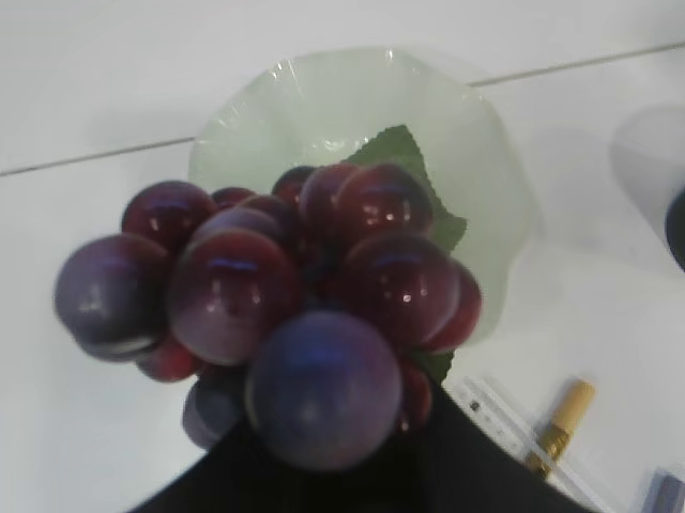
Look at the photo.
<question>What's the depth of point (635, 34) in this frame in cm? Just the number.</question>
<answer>40</answer>
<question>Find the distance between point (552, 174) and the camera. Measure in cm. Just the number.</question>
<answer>38</answer>
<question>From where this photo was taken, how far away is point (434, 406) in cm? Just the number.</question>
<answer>9</answer>
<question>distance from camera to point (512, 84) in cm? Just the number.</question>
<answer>40</answer>
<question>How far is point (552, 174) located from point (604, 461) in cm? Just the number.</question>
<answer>19</answer>
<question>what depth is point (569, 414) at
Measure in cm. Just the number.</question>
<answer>32</answer>
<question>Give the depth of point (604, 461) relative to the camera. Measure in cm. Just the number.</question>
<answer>32</answer>
